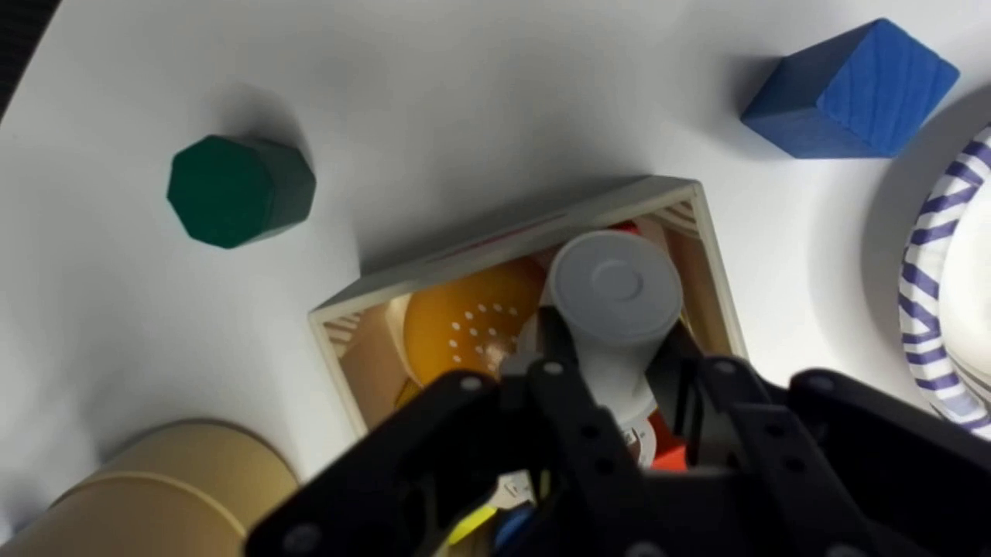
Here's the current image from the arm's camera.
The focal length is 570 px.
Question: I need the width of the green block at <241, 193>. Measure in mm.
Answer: That'd be about 37 millimetres.

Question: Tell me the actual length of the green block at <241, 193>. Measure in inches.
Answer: Looks like 2.1 inches.

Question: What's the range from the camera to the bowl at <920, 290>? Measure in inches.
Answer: That's 8.7 inches.

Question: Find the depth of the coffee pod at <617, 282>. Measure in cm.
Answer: Maybe 15.4 centimetres.

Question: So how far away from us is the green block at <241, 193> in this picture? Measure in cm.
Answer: Roughly 18.9 centimetres.

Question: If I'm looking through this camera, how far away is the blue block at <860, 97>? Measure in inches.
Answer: The blue block at <860, 97> sits about 6.5 inches away.

